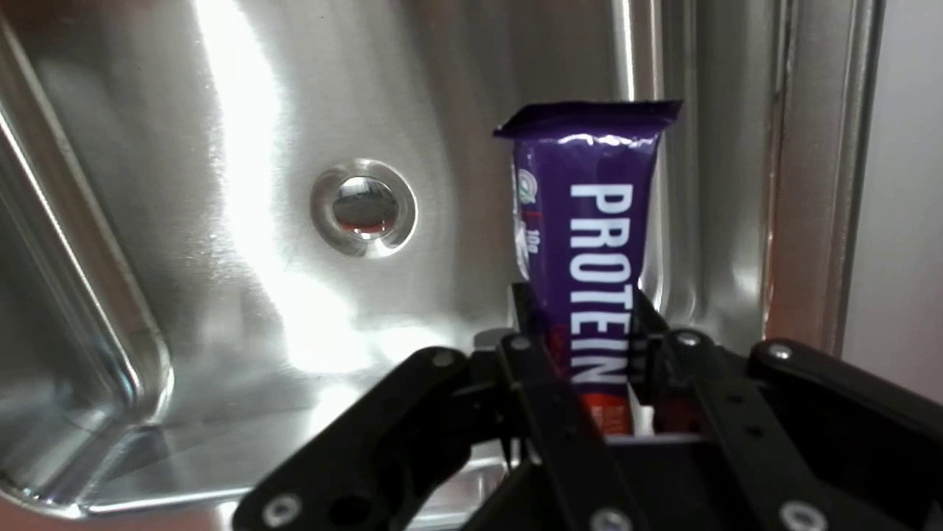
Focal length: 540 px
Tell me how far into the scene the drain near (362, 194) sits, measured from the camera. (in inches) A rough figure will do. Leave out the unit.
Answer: 14
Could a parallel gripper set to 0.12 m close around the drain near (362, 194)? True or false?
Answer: true
